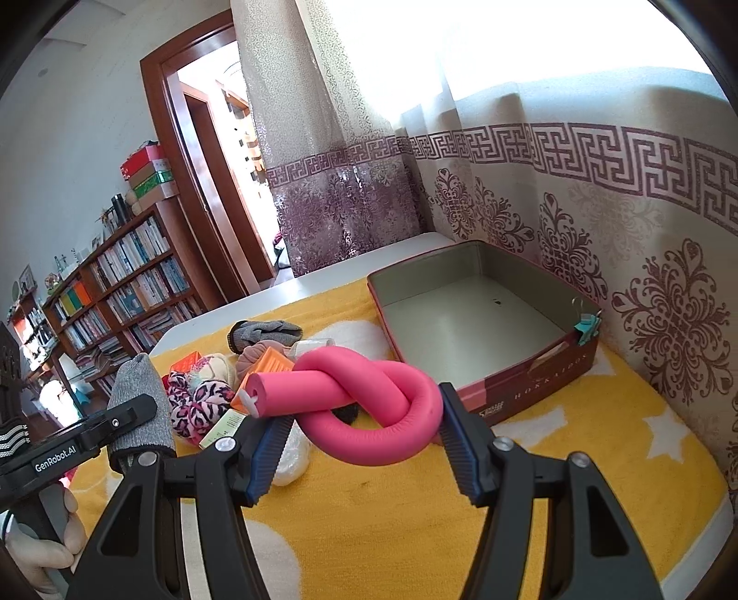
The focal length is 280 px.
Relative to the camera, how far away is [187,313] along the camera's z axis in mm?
1442

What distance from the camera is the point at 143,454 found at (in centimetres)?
6.1

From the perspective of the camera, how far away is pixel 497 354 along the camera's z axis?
0.857ft

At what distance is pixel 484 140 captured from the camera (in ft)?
0.908

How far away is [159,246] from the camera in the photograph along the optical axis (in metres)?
1.221

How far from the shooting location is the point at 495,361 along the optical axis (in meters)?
0.255

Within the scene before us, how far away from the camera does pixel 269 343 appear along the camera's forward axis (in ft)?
1.041

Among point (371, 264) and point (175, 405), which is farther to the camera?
point (371, 264)

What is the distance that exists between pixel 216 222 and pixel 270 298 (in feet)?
3.720

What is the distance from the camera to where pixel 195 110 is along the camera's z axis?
170.7 centimetres

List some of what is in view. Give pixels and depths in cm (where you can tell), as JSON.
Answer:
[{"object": "knotted pink foam tube", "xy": [369, 405], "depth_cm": 9.4}, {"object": "curtain", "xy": [599, 221]}, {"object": "grey glove", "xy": [138, 378], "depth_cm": 16.7}, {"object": "red tin box", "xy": [465, 318], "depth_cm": 32.6}]

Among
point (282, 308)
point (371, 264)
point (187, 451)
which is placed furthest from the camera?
point (371, 264)

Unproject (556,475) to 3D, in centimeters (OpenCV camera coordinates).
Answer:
(5.8, 4.8, 6.0)

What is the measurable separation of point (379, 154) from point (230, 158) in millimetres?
2365

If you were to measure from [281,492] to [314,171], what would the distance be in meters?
0.660

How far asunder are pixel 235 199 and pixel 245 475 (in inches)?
105.18

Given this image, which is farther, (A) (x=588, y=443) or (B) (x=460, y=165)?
(B) (x=460, y=165)

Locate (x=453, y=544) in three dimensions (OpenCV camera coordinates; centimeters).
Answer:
(5.7, 14.5, 12.9)
